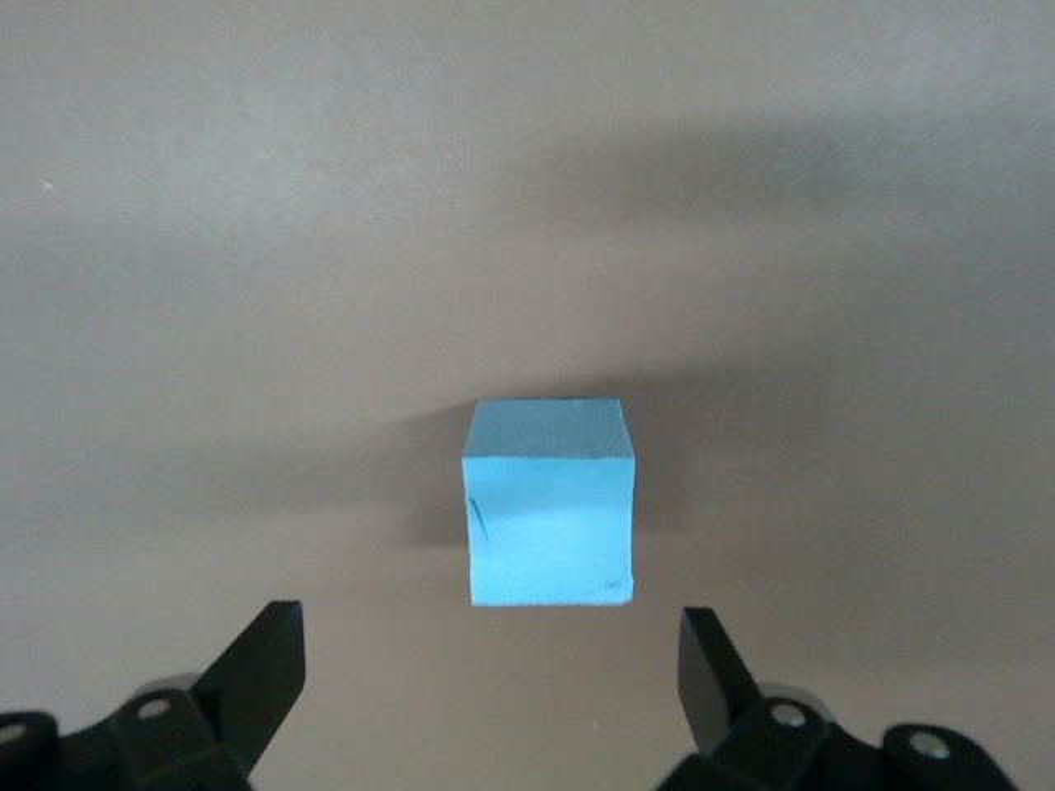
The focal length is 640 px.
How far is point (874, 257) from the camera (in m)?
0.244
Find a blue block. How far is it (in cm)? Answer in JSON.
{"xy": [548, 462], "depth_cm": 20.9}
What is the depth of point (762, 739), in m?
0.099
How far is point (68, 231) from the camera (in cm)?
24.5
